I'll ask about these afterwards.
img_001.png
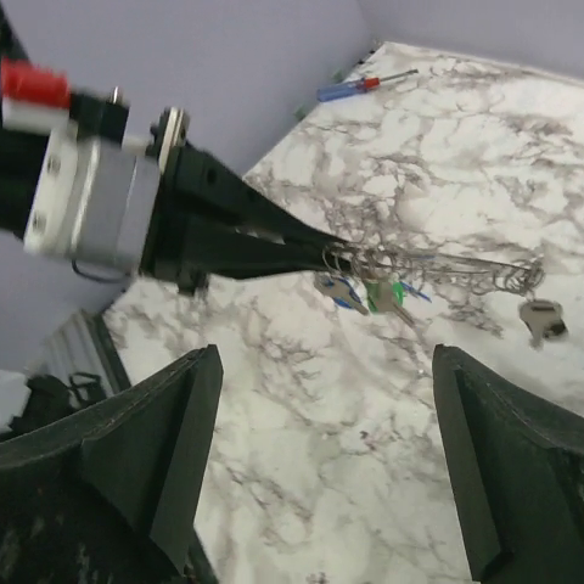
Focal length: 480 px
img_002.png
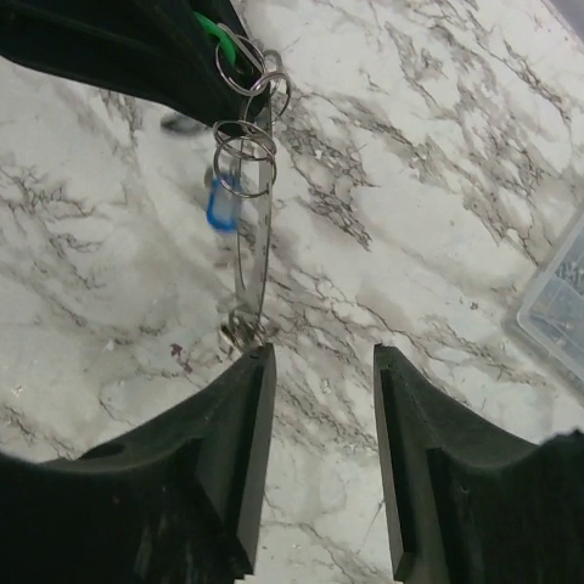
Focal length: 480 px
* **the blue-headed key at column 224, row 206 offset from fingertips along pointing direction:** 216 millimetres
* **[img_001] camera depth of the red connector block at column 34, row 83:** 150 millimetres
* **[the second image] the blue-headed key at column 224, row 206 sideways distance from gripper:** 87 millimetres left
